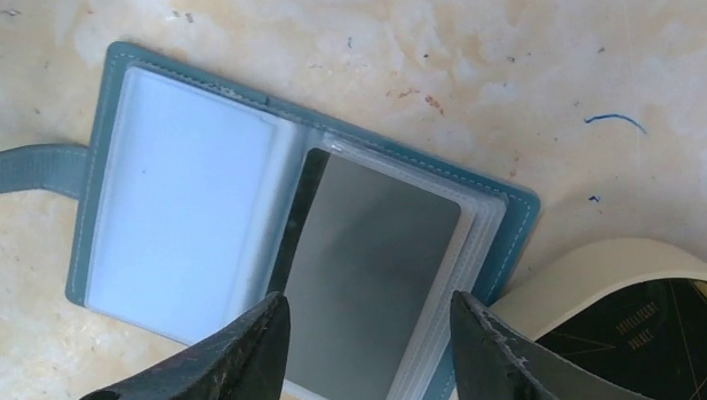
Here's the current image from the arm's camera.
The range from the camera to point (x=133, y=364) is 21.0 cm.
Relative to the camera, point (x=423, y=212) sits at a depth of 15.7 cm.
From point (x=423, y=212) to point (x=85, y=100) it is 12.9 cm.
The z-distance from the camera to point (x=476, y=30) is 16.3 cm.
